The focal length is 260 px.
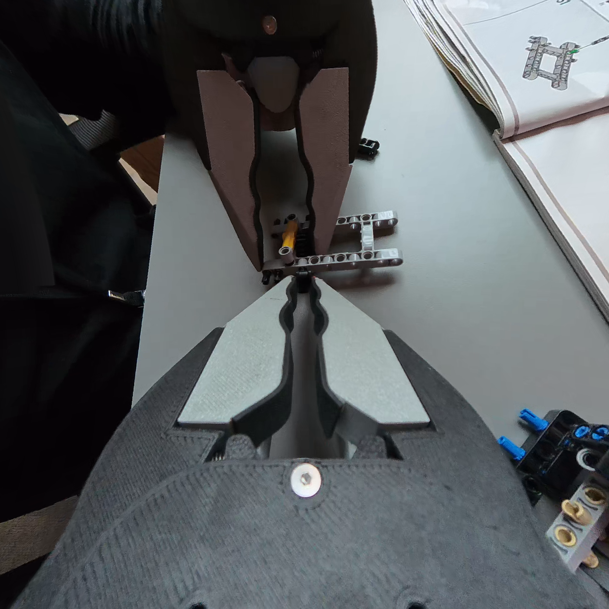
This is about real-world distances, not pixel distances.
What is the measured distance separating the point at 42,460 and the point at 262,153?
1.114 ft

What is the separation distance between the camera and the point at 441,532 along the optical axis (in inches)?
1.70

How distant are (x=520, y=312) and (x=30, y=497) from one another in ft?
1.52

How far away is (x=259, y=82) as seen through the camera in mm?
141

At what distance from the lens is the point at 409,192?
17.5cm

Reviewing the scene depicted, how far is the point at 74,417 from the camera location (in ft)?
0.75

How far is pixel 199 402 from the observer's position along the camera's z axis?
6.8 centimetres

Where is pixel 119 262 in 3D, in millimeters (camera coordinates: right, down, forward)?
(-187, -42, 258)

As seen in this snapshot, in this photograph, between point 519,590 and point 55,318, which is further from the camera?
point 55,318

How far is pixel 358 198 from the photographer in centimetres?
18.5

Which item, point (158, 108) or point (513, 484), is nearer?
point (513, 484)

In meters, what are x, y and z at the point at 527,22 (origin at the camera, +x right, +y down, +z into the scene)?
(0.162, -0.205, 0.186)

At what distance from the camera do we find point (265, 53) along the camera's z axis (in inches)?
4.81

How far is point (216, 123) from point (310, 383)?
5.71 inches

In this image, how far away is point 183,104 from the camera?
122mm

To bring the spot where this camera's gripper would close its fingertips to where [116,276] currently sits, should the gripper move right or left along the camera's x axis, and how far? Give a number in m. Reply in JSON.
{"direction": "left", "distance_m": 0.185}

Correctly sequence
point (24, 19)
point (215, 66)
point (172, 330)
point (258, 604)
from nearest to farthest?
1. point (258, 604)
2. point (215, 66)
3. point (172, 330)
4. point (24, 19)

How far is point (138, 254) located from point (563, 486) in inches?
14.20

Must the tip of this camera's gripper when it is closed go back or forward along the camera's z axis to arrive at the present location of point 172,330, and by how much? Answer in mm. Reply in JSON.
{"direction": "forward", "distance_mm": 42}

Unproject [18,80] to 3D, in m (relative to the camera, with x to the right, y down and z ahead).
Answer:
(-0.244, -0.192, 0.218)

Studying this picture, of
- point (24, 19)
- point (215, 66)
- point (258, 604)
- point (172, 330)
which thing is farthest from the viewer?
point (24, 19)

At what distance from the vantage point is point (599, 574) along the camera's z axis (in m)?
0.08

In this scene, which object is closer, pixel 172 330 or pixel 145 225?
pixel 172 330

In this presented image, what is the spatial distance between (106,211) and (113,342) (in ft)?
0.46

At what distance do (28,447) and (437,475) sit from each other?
0.31m

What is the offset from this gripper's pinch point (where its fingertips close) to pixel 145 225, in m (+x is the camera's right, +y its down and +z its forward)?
(-0.196, -0.083, 0.162)

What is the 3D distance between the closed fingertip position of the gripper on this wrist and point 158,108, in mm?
305
